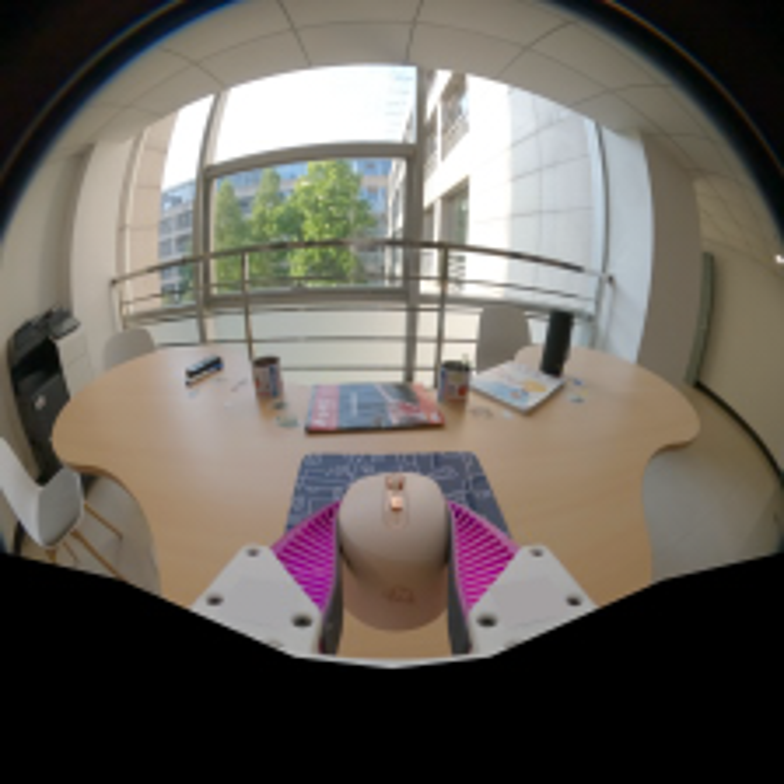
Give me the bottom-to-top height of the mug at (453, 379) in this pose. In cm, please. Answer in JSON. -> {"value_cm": 8.3}
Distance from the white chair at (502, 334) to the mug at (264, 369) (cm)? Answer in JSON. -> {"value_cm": 134.7}
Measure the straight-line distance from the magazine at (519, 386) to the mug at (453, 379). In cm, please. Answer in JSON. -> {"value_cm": 23.9}
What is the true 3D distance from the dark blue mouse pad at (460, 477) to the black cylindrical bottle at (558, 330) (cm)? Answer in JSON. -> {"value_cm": 63.0}
